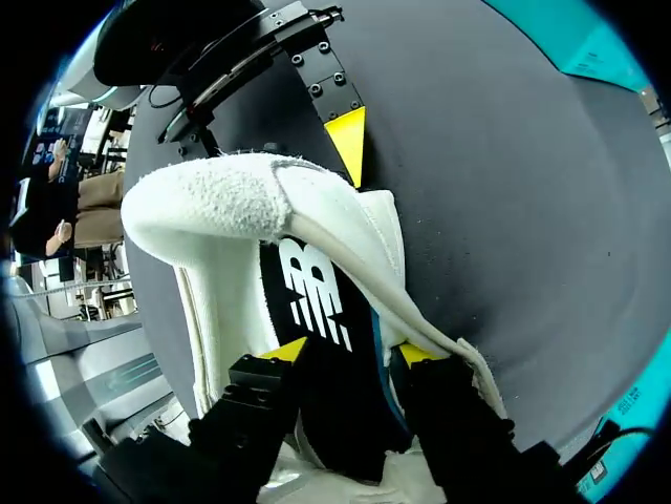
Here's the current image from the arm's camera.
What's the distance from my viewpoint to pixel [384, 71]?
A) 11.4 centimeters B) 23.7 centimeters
A)
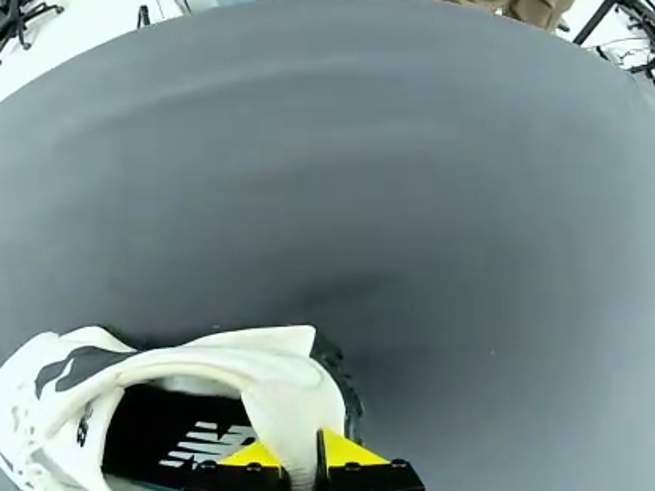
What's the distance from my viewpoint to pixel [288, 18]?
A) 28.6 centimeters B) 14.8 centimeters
A)
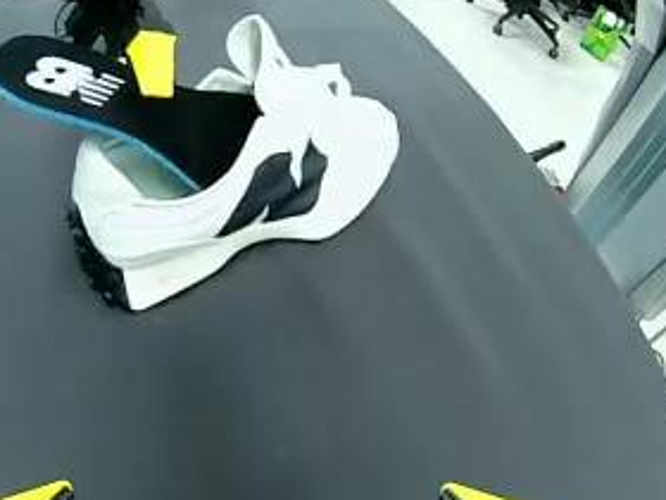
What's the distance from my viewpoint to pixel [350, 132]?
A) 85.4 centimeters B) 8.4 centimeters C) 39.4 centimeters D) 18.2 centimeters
C)
